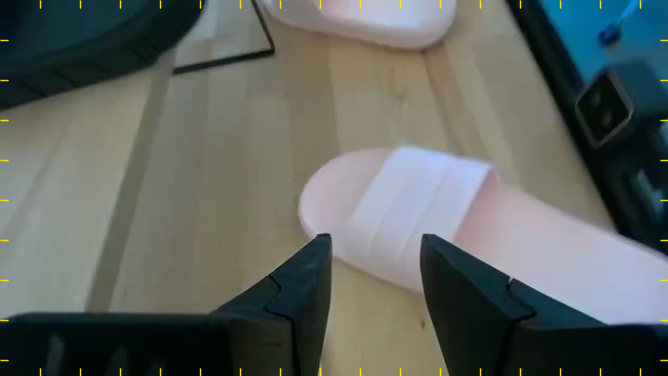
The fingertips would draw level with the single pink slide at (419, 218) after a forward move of 4 in.
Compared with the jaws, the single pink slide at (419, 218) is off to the right.
